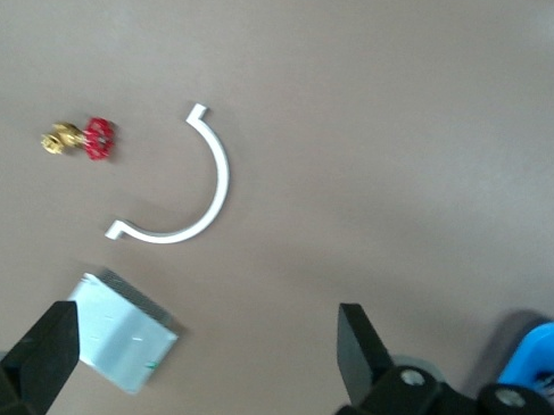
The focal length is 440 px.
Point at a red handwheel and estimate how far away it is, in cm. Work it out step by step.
Position in the image: (99, 132)
Edge pixels: (98, 117), (98, 159)
Size in pixels = 159 − 117 = 42 px
Actual size ≈ 5.0 cm
Distance from the camera = focal length × actual size / size in pixels = 440 × 5.0 / 42 = 52.4 cm
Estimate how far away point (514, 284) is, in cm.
52.8
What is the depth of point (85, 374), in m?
0.579
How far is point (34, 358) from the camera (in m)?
0.118
